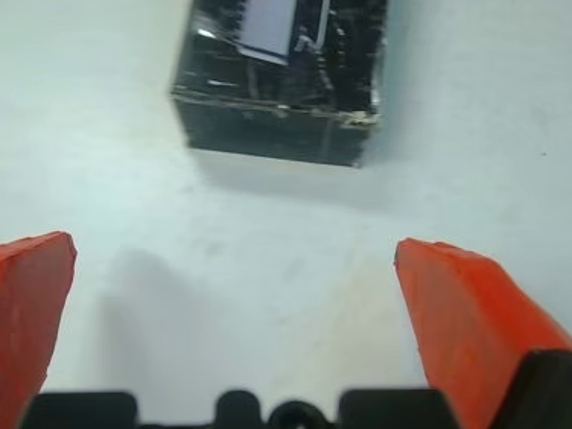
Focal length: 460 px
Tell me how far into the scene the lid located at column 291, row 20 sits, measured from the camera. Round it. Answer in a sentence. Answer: The z-distance from the camera to the lid located at column 291, row 20 is 5 in.
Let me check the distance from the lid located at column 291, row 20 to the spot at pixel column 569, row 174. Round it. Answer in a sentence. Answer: The straight-line distance between the lid located at column 291, row 20 and the spot at pixel column 569, row 174 is 4 in.
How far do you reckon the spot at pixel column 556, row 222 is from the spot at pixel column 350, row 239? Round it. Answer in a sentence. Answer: The vector from the spot at pixel column 556, row 222 to the spot at pixel column 350, row 239 has a length of 2 in.
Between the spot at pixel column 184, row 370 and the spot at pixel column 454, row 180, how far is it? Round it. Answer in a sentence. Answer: distance from the spot at pixel column 454, row 180 to the spot at pixel column 184, row 370 is roughly 4 in
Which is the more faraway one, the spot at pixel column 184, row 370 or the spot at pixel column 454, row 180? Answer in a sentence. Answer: Checking the spot at pixel column 184, row 370 against the spot at pixel column 454, row 180, the farther from the camera turns out to be the spot at pixel column 454, row 180.
